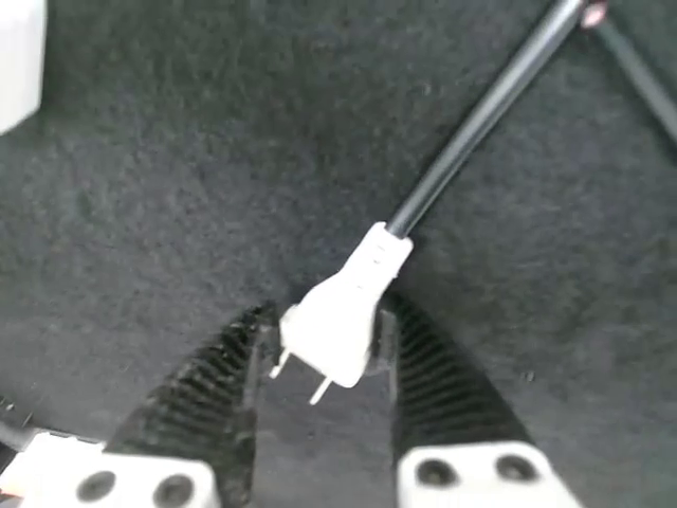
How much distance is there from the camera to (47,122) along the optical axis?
0.116 metres

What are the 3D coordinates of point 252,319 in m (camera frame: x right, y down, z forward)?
(-0.020, 0.018, 0.121)

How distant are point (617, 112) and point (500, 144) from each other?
2.1 cm

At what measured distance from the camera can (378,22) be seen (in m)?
0.087

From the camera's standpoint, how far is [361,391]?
0.160 m

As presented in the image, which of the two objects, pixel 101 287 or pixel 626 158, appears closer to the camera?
pixel 626 158

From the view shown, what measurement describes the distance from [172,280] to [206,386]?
5.4 cm

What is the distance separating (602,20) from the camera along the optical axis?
7.9 centimetres

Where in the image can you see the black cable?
(481, 118)

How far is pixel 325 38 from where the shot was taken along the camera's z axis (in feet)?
0.298

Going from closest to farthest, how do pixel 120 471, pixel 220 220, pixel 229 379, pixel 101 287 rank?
pixel 120 471, pixel 229 379, pixel 220 220, pixel 101 287

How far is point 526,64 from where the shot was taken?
8.5 centimetres

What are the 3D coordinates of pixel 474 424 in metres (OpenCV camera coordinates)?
(0.026, 0.032, 0.087)

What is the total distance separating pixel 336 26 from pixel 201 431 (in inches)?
3.07

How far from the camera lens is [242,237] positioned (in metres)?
0.127

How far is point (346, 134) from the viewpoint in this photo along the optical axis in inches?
4.04

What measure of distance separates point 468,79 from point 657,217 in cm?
5.0

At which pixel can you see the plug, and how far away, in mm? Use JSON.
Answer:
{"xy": [339, 311], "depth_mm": 119}

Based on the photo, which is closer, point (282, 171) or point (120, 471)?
point (120, 471)
